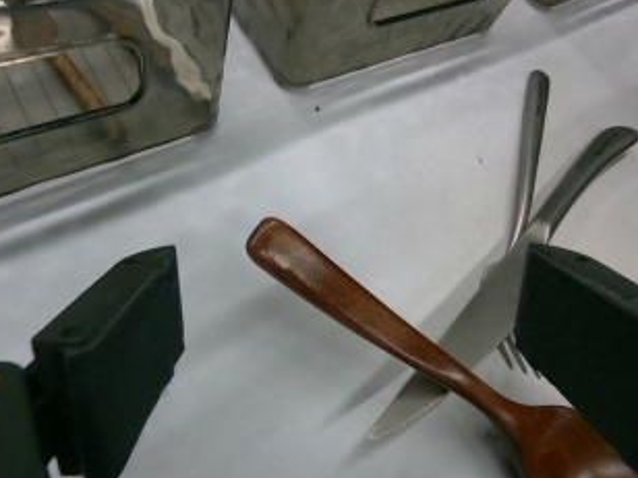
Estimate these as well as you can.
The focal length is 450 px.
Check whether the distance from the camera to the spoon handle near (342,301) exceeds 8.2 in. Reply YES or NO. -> NO
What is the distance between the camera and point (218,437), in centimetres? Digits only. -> 14.8
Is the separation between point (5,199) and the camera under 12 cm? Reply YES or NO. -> NO
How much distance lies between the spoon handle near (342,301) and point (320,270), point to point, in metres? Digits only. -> 0.012
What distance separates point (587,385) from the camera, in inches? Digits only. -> 3.2
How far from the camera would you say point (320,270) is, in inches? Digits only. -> 5.6
